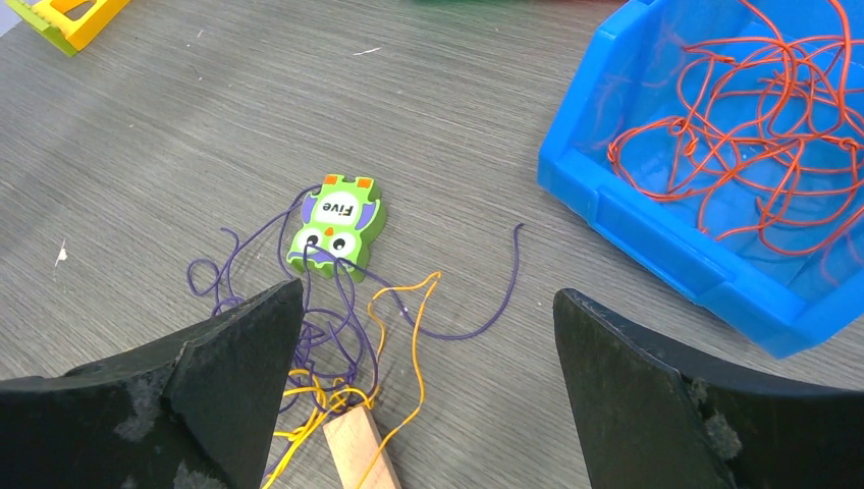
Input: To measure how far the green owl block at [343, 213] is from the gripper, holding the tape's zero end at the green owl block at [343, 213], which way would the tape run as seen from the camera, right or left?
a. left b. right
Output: b. right
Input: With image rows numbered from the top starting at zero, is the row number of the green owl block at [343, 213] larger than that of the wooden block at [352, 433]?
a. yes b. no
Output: b. no
